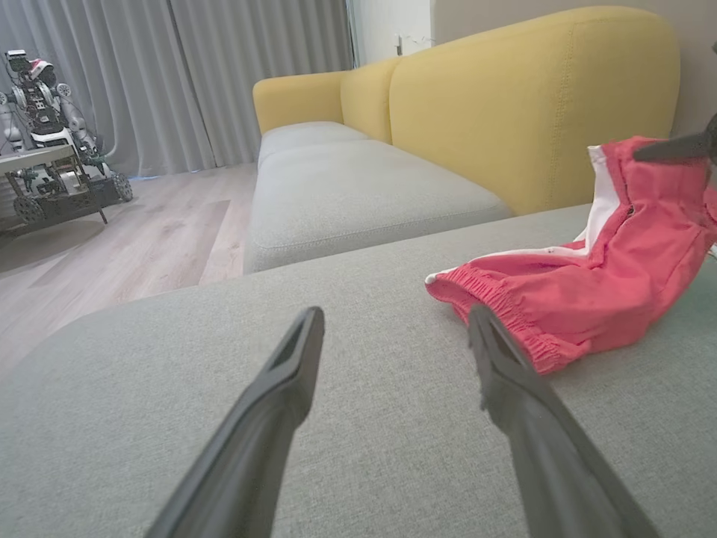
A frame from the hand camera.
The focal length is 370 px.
[INFO] the spot at pixel (140, 57) depth estimate: 323 centimeters
[INFO] the spot at pixel (680, 498) depth estimate: 18 centimeters
[INFO] which farther the spot at pixel (450, 403) vs the spot at pixel (254, 164): The spot at pixel (254, 164)
